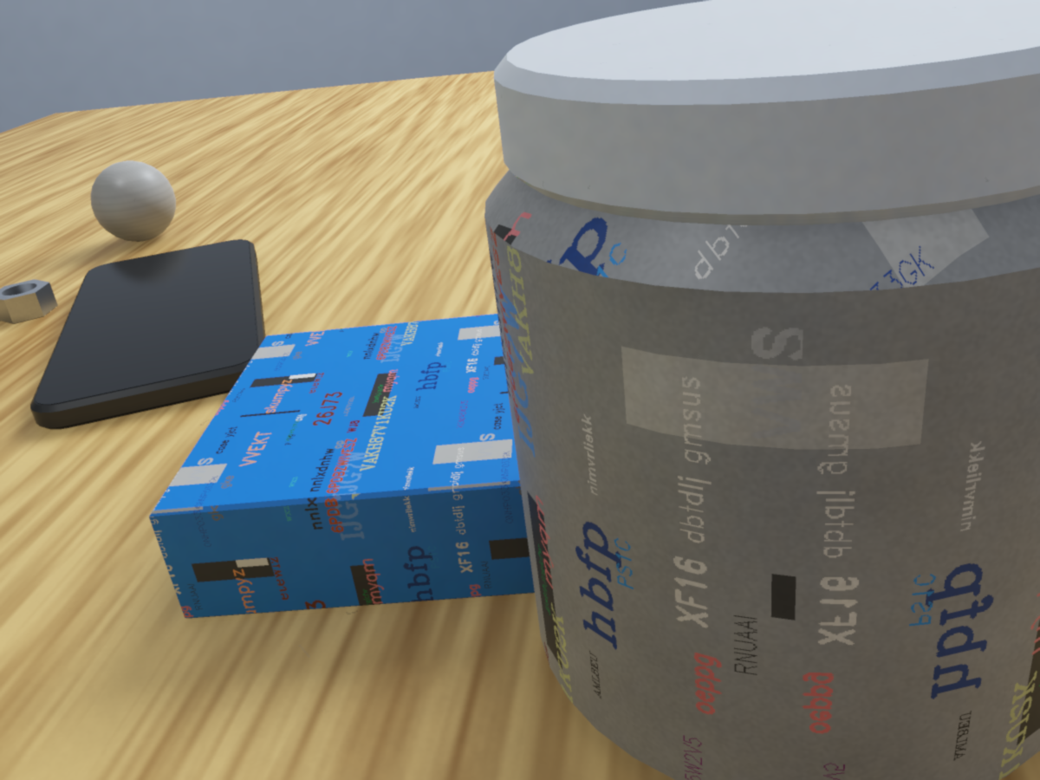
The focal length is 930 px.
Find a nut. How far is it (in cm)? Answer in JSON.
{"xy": [26, 301], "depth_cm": 35.9}
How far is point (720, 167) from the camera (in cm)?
9.4
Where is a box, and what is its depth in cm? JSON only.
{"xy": [353, 476], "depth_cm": 18.0}
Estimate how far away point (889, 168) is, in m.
0.09
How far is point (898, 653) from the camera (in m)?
0.11
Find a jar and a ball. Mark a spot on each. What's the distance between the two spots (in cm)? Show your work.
Jar: pixel (782, 380), depth ~ 9.8 cm
Ball: pixel (133, 201), depth ~ 42.2 cm
Gap across the image ~ 21.9 cm
Depth gap = 42.2 - 9.8 = 32.4 cm
Straight-line distance = sqrt(gap across the image**2 + depth gap**2) = sqrt(21.9**2 + 32.4**2) = 39.1 cm
